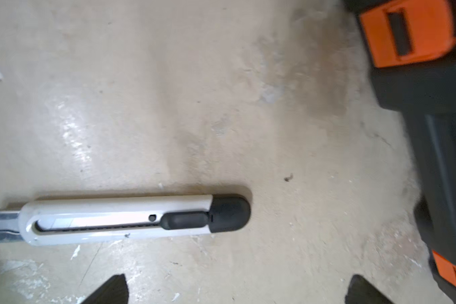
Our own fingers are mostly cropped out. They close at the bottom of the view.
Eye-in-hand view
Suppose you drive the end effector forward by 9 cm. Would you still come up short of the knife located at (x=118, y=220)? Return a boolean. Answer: false
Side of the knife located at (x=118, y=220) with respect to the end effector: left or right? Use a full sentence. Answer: Horizontally, the knife located at (x=118, y=220) is offset from the gripper to the left.
